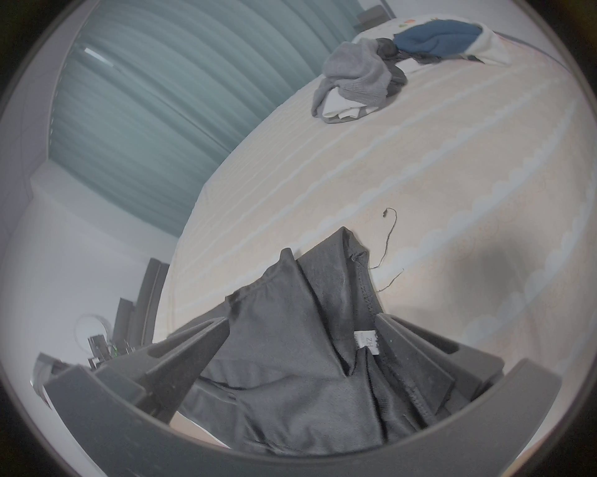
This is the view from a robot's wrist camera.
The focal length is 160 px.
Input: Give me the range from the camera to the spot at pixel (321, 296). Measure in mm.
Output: The camera is 146 millimetres from the spot at pixel (321, 296).
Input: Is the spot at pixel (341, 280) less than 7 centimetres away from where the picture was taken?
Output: nope
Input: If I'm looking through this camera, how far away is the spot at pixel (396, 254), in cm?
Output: 12.7 centimetres, roughly.
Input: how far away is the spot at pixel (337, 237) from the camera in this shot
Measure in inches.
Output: Roughly 6.1 inches from the viewpoint.
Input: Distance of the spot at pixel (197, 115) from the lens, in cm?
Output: The spot at pixel (197, 115) sits about 98.8 centimetres away.
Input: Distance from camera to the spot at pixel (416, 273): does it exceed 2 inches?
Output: yep
